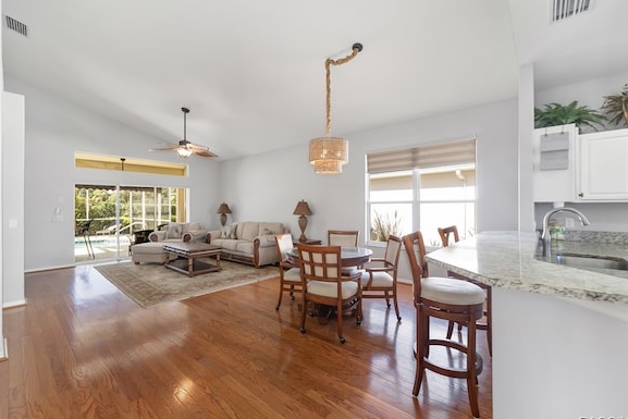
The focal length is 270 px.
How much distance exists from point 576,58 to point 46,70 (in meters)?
7.59

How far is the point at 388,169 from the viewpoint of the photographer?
4.79 meters

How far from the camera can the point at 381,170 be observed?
4871mm

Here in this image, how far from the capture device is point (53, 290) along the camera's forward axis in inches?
165

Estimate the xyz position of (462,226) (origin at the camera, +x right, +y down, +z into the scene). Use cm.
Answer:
(230, 27, 421)

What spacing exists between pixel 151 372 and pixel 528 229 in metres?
3.57

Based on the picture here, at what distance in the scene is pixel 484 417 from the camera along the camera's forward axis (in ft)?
5.56

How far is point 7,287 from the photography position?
3423 millimetres

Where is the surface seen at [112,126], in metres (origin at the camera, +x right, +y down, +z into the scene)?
(-4.84, -1.99, 6.35)

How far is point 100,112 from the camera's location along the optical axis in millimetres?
6093

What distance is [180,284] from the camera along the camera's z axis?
434 centimetres

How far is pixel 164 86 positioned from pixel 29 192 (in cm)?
362

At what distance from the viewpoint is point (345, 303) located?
9.30ft

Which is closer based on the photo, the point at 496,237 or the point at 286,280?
the point at 496,237

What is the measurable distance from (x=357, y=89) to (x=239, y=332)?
11.4 feet

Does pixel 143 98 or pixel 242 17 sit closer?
pixel 242 17

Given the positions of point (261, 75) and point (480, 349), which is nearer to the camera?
point (480, 349)

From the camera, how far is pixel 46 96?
5478 millimetres

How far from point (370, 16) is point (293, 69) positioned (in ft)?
4.32

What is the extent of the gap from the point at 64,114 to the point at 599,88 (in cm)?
882

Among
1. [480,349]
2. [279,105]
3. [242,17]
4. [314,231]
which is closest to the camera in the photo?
[480,349]

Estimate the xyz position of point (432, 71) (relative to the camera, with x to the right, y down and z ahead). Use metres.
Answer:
(1.48, -1.73, 3.32)

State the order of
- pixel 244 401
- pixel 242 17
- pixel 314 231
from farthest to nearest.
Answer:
1. pixel 314 231
2. pixel 242 17
3. pixel 244 401
